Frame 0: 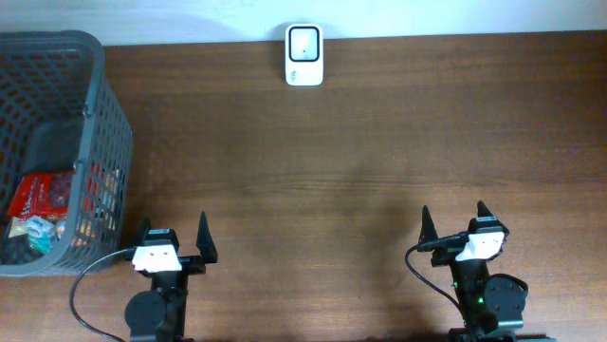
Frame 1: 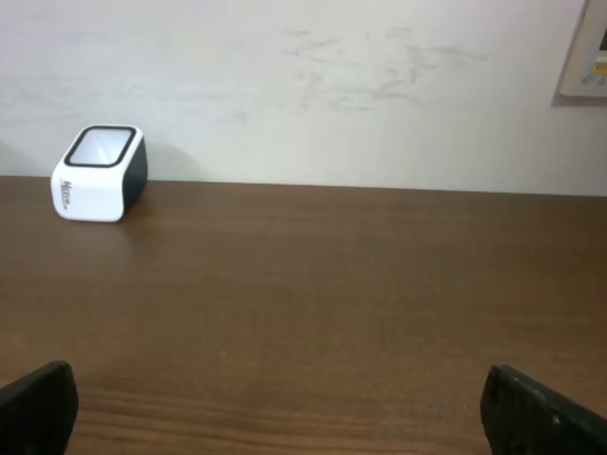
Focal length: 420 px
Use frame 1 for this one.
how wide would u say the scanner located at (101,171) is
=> Around 118 mm
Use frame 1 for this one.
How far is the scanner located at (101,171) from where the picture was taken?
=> Around 503 mm
